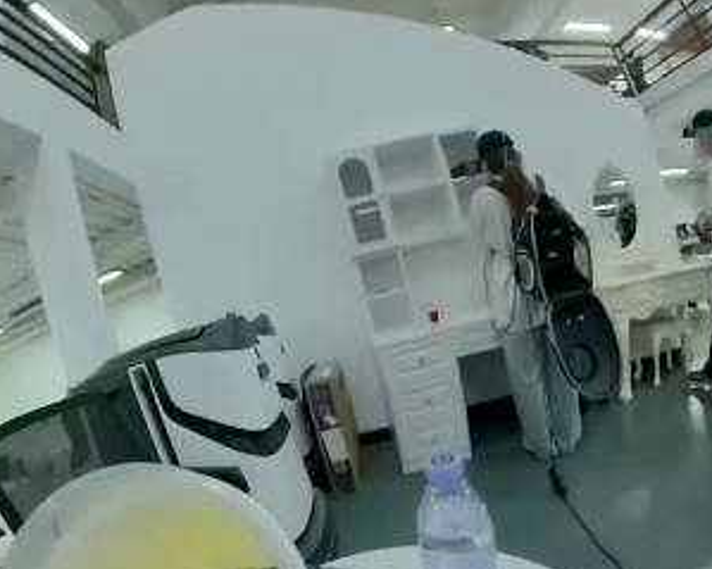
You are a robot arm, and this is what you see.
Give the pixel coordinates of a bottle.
<453, 529>
